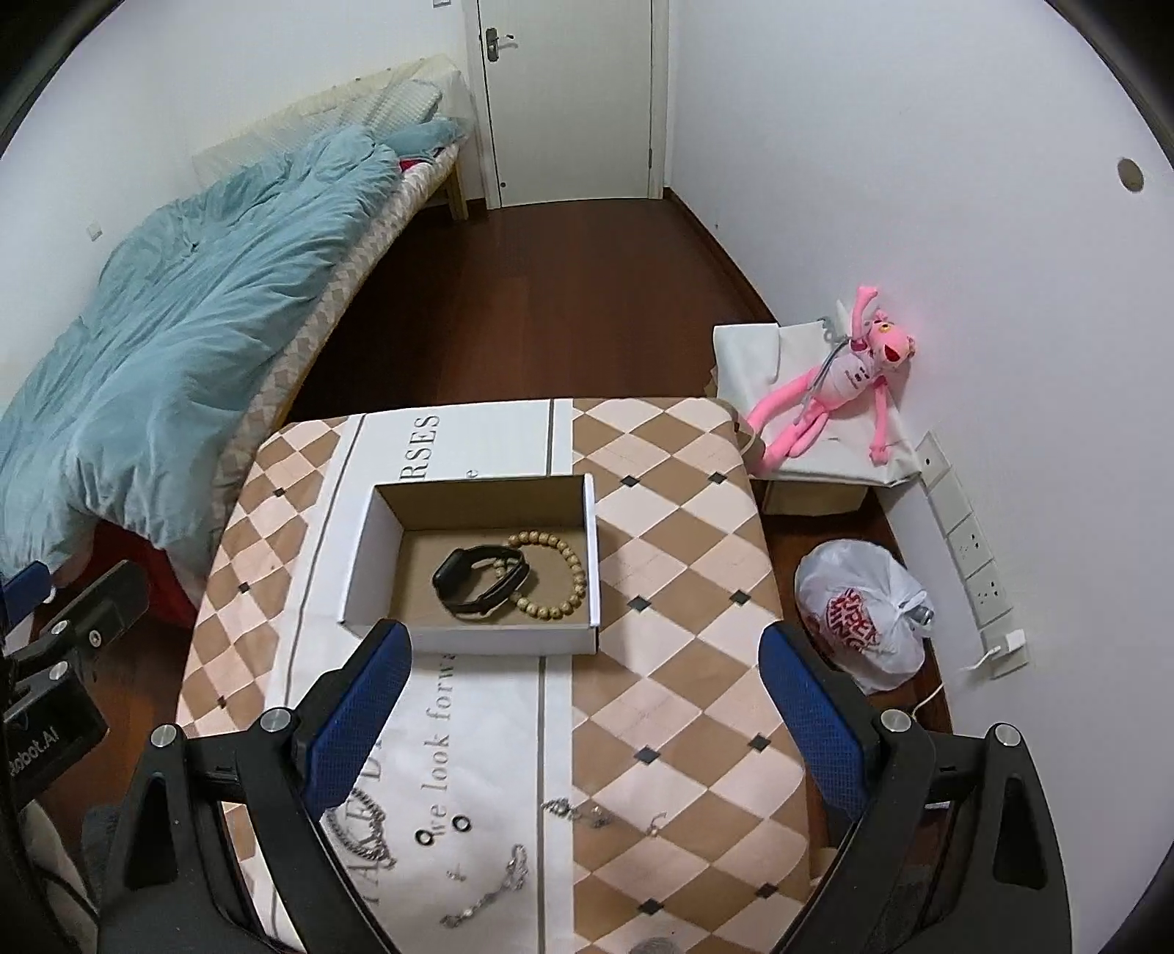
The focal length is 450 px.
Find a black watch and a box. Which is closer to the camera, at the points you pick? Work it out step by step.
Black watch: at (458, 564), depth ≈ 34.4 cm
Box: at (413, 525), depth ≈ 38.3 cm
Comparison: 34.4 < 38.3
Answer: black watch
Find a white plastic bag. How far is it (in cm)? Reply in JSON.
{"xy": [853, 594], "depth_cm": 61.9}
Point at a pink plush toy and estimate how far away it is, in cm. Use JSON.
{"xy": [878, 349], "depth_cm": 63.1}
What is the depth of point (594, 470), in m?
0.425
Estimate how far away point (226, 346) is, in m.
0.447
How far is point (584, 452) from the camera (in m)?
0.439
